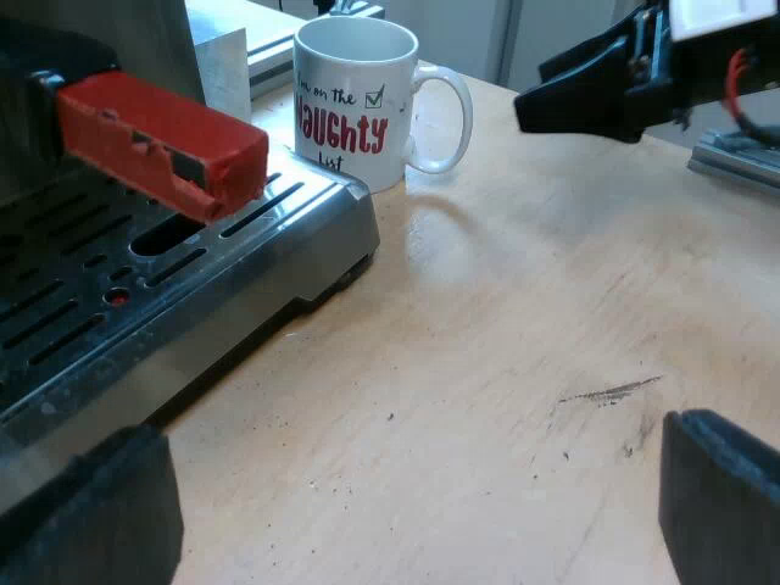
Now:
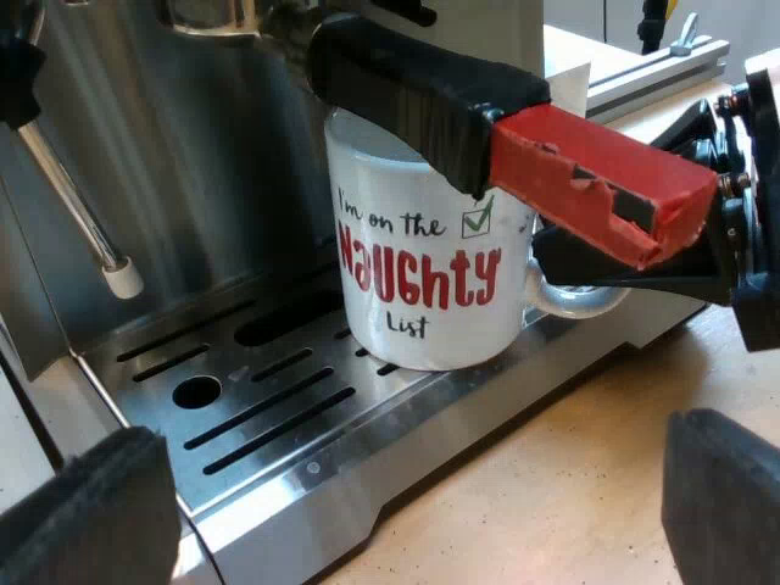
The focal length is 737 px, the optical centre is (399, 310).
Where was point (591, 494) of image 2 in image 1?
[275, 442]
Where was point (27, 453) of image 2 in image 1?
out of view
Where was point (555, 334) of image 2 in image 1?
[223, 297]
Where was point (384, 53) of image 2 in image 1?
out of view
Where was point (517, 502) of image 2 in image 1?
[204, 465]
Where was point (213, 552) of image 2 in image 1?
out of view
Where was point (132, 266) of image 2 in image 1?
out of view
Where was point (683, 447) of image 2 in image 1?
on the gripper
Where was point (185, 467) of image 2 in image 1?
out of view
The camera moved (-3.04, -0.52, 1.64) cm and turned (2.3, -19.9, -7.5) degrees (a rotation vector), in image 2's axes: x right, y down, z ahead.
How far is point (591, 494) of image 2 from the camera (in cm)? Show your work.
In image 1: (275, 442)
Lens distortion: small
With the camera's turn undone = (275, 442) rotated by (-2.3, 19.9, 7.5) degrees = (514, 472)
Shift in x = 514 - 591 = -77 px
Pixels from centre = 514 - 399 = 115 px
Depth = (focal length * move right - pixels from centre * move ahead) / shift = (737 * (-3.04) - 115 * 1.64) / (-77) = (-2240.48 - 188.6) / (-77) = -2429.08 / (-77) = 31.5 cm
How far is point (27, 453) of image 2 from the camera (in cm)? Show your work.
In image 1: out of view, so can't triangulate
Depth ≈ 28.9 cm
